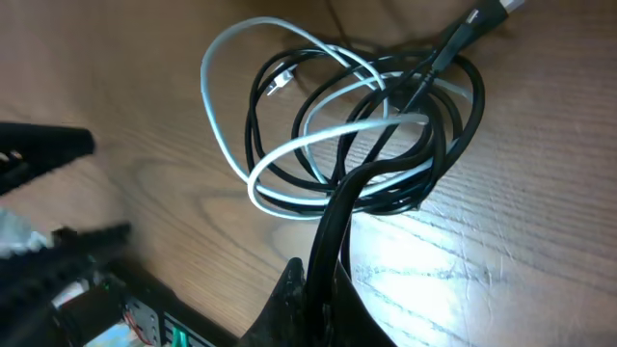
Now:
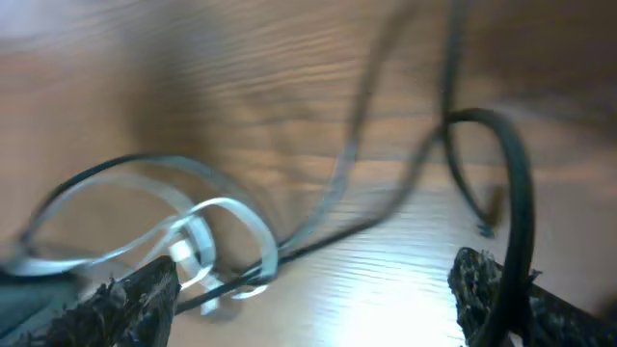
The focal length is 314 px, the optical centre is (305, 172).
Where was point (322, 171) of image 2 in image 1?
out of view
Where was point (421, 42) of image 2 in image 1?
out of view
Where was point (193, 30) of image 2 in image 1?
out of view
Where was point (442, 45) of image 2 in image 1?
out of view
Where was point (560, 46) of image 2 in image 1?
out of view
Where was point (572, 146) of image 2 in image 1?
out of view
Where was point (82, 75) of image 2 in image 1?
out of view
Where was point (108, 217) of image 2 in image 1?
[164, 16]
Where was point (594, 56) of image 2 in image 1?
out of view
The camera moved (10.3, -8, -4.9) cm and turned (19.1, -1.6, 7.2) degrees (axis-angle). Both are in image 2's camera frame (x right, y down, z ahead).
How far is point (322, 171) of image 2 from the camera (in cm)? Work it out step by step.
Match in image 1: out of view, so can't triangulate
Depth by eye ≈ 22.4 cm
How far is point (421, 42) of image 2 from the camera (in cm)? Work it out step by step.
Match in image 1: out of view, so can't triangulate
Depth by eye ≈ 18.6 cm
